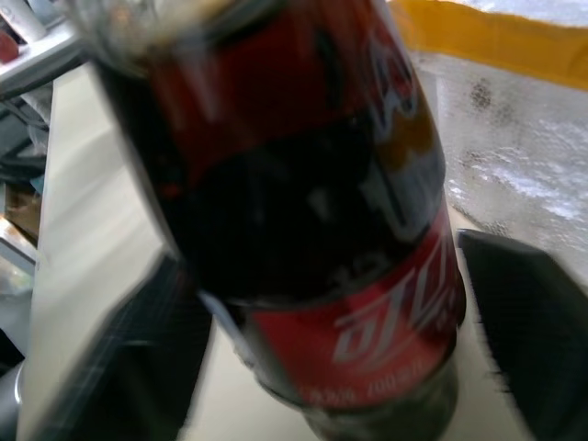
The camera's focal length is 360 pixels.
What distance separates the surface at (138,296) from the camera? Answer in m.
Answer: 0.065
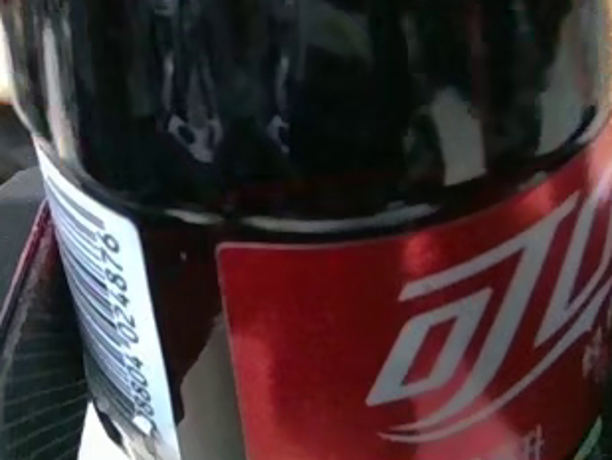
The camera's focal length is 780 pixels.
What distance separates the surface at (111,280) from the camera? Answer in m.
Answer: 0.060
